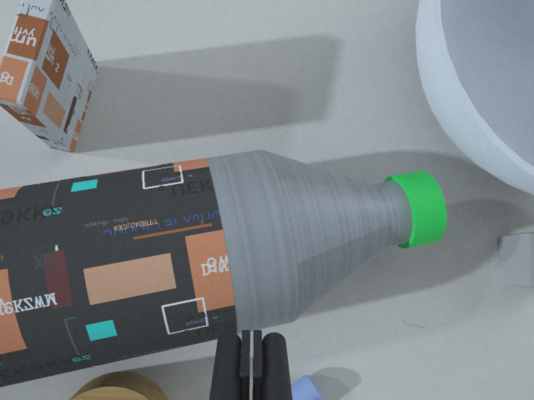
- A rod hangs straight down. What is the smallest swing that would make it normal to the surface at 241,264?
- approximately 15°
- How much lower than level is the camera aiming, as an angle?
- approximately 78°
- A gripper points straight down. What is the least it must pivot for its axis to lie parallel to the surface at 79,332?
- approximately 55°
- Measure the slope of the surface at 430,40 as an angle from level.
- approximately 83°
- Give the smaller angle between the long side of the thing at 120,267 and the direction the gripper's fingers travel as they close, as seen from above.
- approximately 12°
